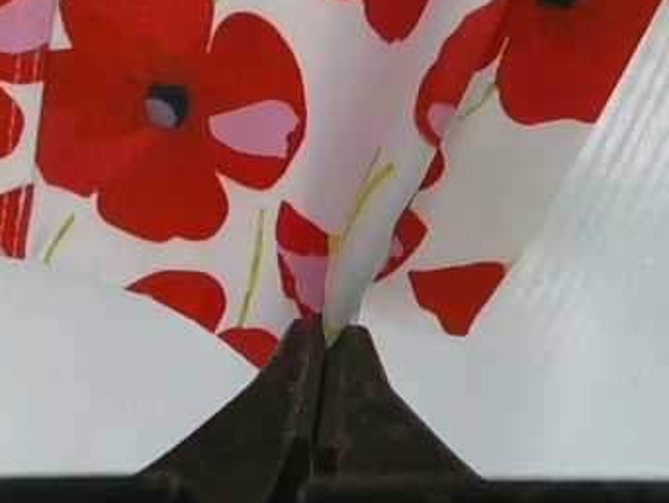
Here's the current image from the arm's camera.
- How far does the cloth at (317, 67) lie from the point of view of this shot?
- 166 millimetres
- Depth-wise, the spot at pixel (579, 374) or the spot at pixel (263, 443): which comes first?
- the spot at pixel (263, 443)
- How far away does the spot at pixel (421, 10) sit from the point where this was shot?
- 156 millimetres
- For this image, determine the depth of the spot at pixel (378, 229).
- 176 millimetres
